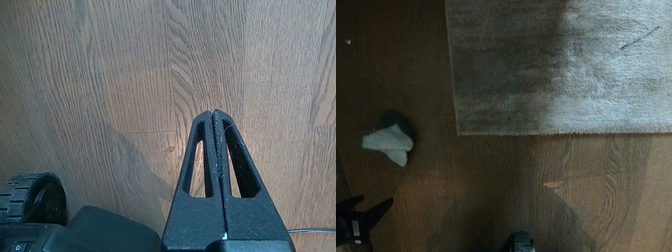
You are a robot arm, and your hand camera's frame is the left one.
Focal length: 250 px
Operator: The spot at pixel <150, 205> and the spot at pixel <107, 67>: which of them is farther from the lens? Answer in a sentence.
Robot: Between the spot at pixel <150, 205> and the spot at pixel <107, 67>, the object deeper in the scene is the spot at pixel <150, 205>.
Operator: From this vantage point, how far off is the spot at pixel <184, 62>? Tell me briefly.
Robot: The spot at pixel <184, 62> is at a depth of 0.423m.
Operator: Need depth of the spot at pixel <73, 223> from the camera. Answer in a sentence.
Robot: The estimated depth of the spot at pixel <73, 223> from the camera is 0.486m.
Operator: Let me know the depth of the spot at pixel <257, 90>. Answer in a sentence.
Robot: The distance between the lens and the spot at pixel <257, 90> is 0.424m.
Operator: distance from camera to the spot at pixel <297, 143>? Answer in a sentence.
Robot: From the viewpoint of this photo, the spot at pixel <297, 143> is 0.453m away.
